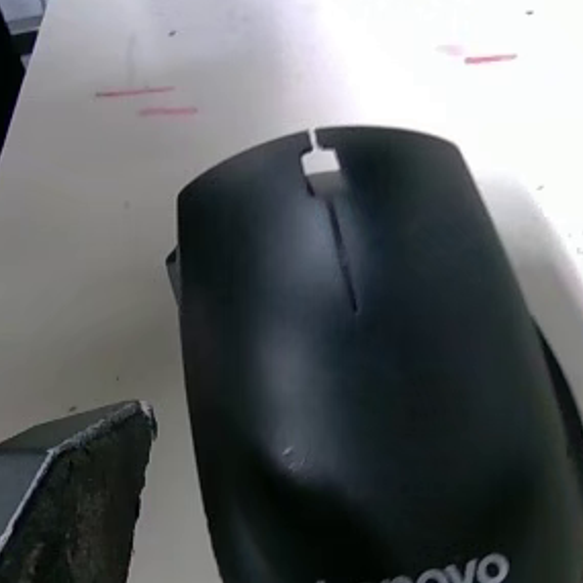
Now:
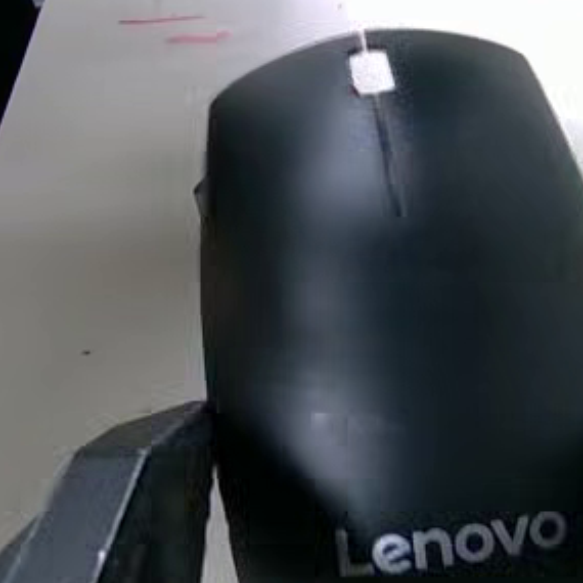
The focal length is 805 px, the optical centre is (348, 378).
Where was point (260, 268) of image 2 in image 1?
[225, 339]
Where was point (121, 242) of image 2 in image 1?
[103, 305]
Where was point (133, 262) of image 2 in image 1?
[114, 325]
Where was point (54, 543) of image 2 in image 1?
on the gripper
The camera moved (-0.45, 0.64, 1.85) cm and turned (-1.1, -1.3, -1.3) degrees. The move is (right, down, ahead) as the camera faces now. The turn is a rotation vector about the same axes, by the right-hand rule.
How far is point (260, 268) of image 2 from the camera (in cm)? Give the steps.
Same point in image 1: (225, 339)
Lens distortion: small
With the camera's turn undone = (225, 339) rotated by (1.1, 1.3, 1.3) degrees = (245, 321)
Disparity in y = 321 − 268 = 53 px
Pixels from centre = 321 − 378 = -57 px
Depth = (focal length × move down − pixels from centre × move ahead) ÷ disparity = (805 × 0.64 − (-57) × 1.85) ÷ 53 = (515.2 − (-105.45)) ÷ 53 = 620.65 ÷ 53 = 11.7 cm
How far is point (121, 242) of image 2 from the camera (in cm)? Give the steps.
Same point in image 1: (103, 305)
Lens distortion: small
With the camera's turn undone = (103, 305) rotated by (1.1, 1.3, 1.3) degrees = (124, 285)
Disparity in y = 285 − 242 = 43 px
Pixels from centre = 285 − 378 = -93 px
Depth = (focal length × move down − pixels from centre × move ahead) ÷ disparity = (805 × 0.64 − (-93) × 1.85) ÷ 43 = (515.2 − (-172.05)) ÷ 43 = 687.25 ÷ 43 = 16.0 cm
